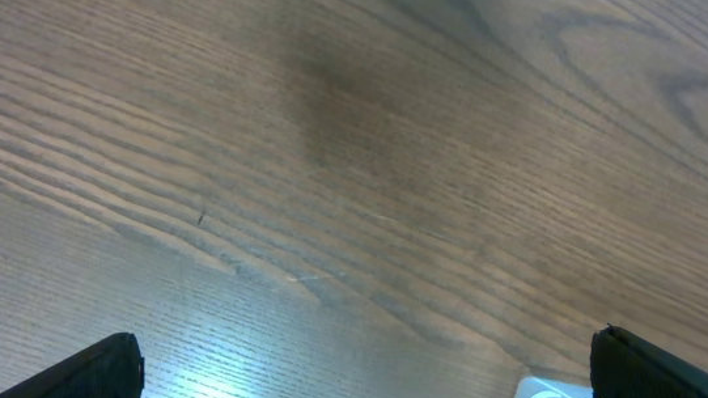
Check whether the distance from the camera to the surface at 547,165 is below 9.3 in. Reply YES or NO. NO
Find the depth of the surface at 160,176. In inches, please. roughly 11.1 in
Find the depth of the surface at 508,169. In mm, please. roughly 310 mm
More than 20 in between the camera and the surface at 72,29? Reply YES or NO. NO
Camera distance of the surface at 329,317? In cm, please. roughly 29.0 cm
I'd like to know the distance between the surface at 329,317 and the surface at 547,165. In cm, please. roughly 19.7 cm
